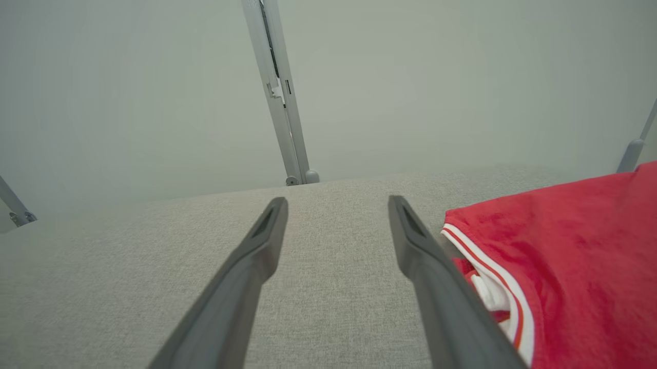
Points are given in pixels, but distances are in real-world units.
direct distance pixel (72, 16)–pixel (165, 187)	49.0 centimetres
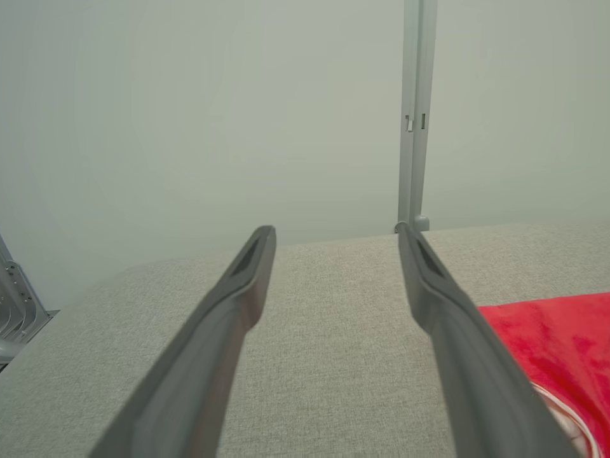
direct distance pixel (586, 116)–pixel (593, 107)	2.6 centimetres
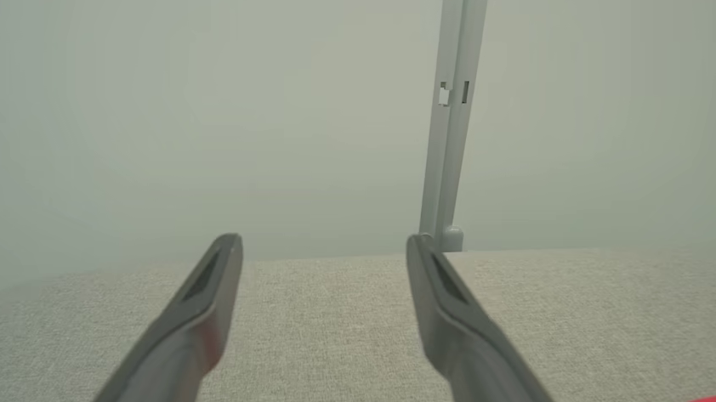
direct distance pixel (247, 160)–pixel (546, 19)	50.9 centimetres
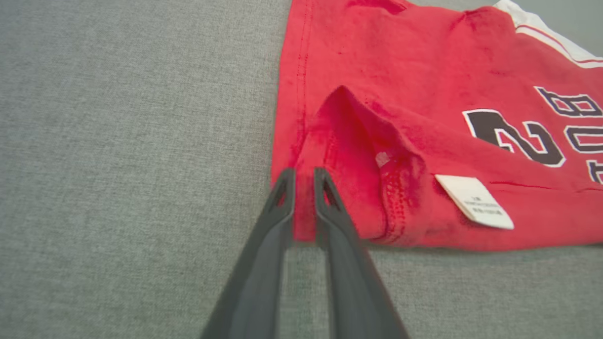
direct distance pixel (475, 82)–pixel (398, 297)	17.5 centimetres
